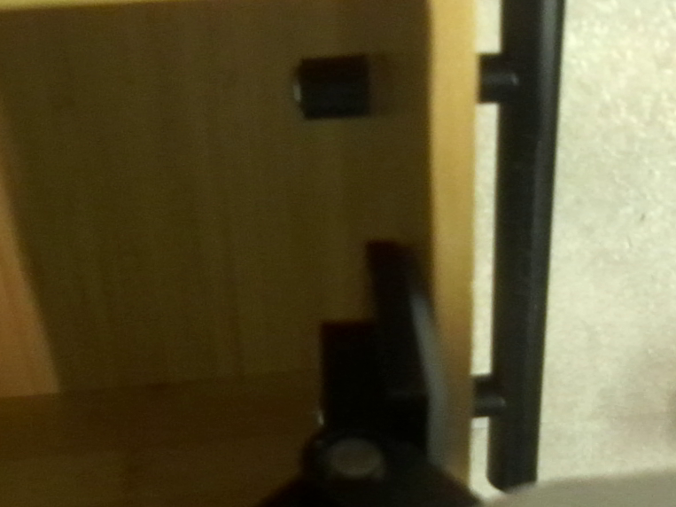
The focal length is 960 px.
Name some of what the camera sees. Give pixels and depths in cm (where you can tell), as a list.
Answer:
- black bar handle [529, 180]
- open wooden drawer [452, 188]: 12.4 cm

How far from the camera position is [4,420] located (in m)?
0.28

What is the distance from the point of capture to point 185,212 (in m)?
0.27

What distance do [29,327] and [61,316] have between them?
10mm

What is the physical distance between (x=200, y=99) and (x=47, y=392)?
0.10m

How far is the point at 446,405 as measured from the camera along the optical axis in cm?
12.0

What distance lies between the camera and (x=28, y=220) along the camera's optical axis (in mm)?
267

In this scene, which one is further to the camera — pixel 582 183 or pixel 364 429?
pixel 582 183

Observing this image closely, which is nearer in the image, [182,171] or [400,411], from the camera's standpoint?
[400,411]

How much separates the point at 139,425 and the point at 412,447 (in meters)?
0.18

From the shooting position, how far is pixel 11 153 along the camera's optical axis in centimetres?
25.8

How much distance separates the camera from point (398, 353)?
0.12 meters

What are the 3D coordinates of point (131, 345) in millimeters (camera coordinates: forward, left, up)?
(288, 62, -28)

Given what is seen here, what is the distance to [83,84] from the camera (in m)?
0.25

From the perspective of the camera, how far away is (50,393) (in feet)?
0.96

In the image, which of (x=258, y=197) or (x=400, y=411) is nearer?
(x=400, y=411)

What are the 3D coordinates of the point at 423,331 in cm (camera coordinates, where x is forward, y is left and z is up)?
(12.2, -1.1, -1.0)
